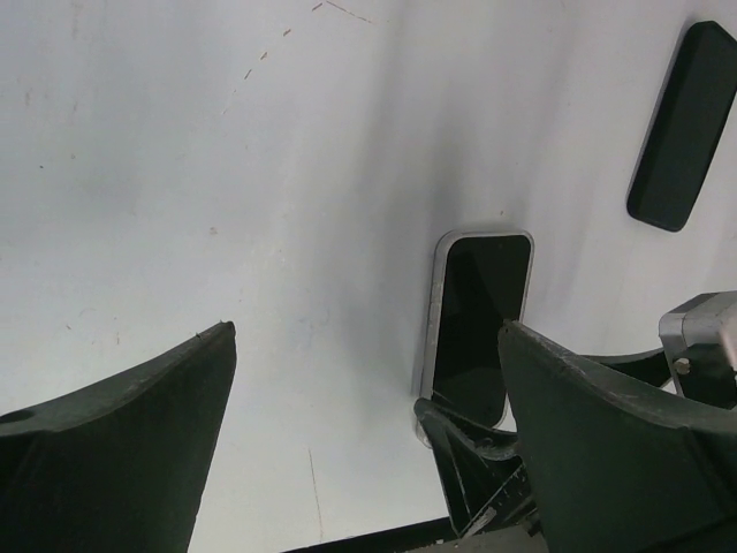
<question>If I'm looking through this camera, how far away is the phone at (699, 91)?
1) 8.5 in
2) 13.6 in
3) 3.3 in
4) 5.3 in</question>
<answer>2) 13.6 in</answer>
<question>can u tell if the phone at (699, 91) is left or right of gripper
1) left
2) right</question>
<answer>2) right</answer>
